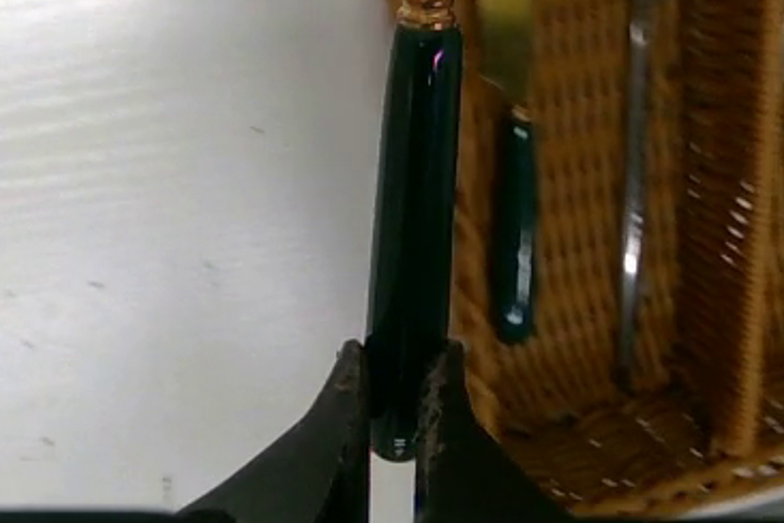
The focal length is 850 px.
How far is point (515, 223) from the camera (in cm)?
28.3
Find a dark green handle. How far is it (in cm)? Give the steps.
Pixel: (416, 191)
Edges: (373, 239), (450, 245)
Size in the image = √((450 - 373)² + (245 - 239)²) = 77 px
Physical size ≈ 1.2 cm
Depth = focal length · physical size / size in the image = 850 · 1.2 / 77 = 13.2 cm
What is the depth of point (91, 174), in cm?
25.9
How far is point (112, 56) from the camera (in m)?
0.248
